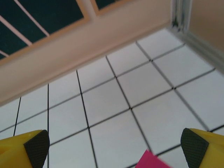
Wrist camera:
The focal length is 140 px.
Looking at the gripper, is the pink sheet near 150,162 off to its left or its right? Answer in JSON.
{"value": "right"}

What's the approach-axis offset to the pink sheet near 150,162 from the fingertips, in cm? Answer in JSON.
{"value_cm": 7.9}

